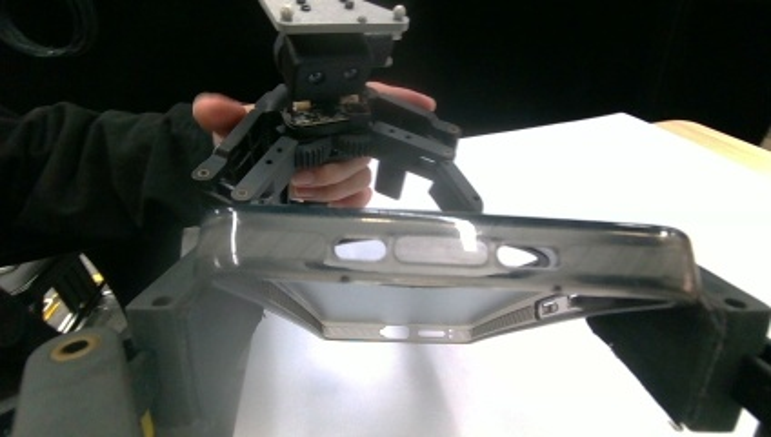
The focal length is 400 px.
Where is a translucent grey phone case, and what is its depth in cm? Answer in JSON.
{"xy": [373, 275], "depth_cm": 5.8}
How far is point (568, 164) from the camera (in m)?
0.466
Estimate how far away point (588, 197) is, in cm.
40.1
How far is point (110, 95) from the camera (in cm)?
107.5
